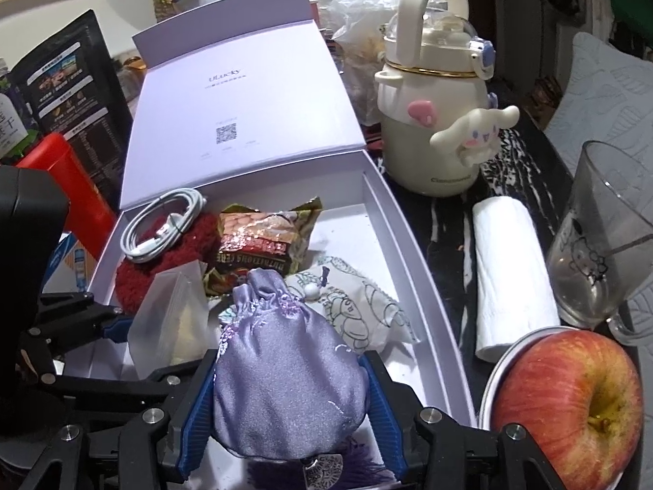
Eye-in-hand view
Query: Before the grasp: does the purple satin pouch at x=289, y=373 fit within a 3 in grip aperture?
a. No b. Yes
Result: b.
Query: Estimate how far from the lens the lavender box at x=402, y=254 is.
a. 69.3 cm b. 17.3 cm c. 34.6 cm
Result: b.
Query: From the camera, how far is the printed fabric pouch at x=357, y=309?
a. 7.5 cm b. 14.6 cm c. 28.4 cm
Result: b.
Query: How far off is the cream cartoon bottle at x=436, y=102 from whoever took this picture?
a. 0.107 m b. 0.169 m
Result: b.
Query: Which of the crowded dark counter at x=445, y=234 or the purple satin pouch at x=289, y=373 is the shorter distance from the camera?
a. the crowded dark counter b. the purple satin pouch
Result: b.
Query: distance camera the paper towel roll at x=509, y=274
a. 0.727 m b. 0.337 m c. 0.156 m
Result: c.
